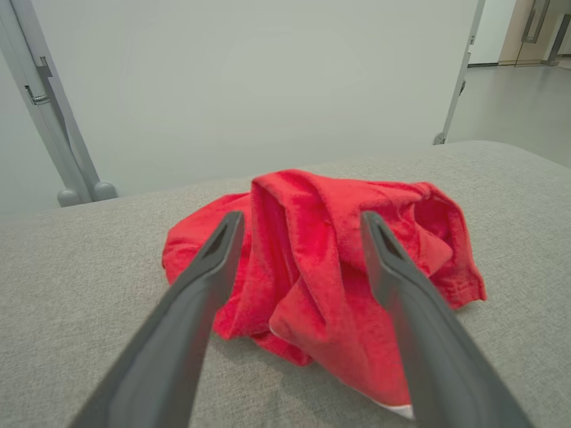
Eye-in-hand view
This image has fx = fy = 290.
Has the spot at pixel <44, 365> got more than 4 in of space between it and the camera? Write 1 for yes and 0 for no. 1
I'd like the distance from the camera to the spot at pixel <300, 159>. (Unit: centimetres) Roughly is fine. 72 cm
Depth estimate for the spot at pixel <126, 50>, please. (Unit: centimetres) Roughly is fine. 49 cm
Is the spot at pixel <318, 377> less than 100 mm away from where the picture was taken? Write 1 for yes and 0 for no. 0
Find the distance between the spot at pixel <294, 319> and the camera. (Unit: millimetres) 123 mm
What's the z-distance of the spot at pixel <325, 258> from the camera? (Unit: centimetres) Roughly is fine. 12 cm
